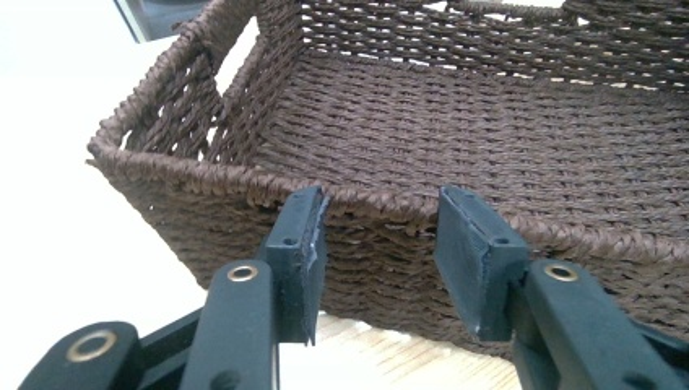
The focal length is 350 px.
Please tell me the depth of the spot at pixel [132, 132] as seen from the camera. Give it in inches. approx. 6.5 in
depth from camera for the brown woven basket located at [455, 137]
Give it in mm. approx. 295 mm
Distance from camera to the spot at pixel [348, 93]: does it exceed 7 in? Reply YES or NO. YES
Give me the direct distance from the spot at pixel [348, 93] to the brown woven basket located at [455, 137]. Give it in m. approx. 0.105 m
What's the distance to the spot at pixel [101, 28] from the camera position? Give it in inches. approx. 48.0 in
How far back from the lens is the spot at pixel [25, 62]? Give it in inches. approx. 48.7 in
